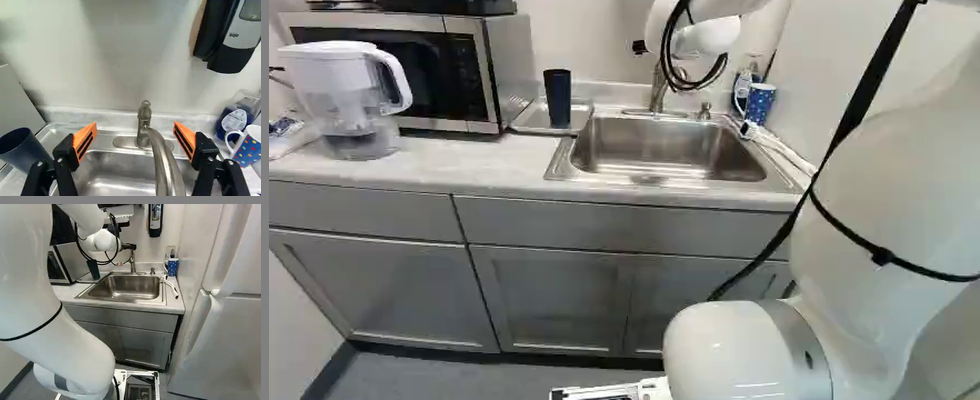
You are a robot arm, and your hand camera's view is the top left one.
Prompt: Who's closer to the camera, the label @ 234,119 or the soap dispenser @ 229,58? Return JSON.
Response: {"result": "soap dispenser"}

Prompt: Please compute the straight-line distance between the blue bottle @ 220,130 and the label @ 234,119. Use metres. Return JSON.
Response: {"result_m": 0.076}

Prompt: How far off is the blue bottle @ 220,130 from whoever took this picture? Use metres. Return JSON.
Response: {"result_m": 0.397}

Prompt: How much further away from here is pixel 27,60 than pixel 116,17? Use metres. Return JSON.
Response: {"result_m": 0.096}

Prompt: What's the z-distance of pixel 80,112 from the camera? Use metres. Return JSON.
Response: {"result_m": 0.471}

